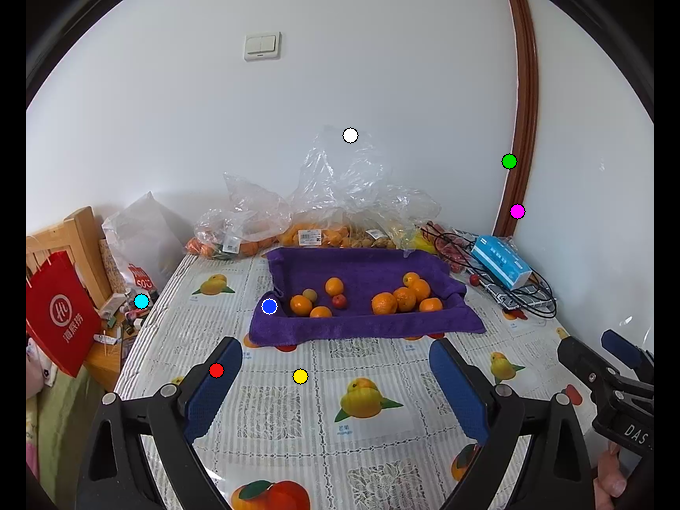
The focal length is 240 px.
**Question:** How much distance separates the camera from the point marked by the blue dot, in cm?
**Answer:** approx. 34.7 centimetres

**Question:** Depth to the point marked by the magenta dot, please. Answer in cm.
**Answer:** approx. 62.7 centimetres

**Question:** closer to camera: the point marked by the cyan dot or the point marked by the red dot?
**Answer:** the point marked by the red dot

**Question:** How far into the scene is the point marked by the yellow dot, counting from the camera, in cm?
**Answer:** approx. 29.5 centimetres

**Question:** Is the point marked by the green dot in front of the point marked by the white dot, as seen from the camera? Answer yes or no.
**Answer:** no

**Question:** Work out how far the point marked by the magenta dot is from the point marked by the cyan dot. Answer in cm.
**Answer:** approx. 122.9 centimetres

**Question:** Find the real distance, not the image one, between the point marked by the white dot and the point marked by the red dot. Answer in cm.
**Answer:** approx. 49.4 centimetres

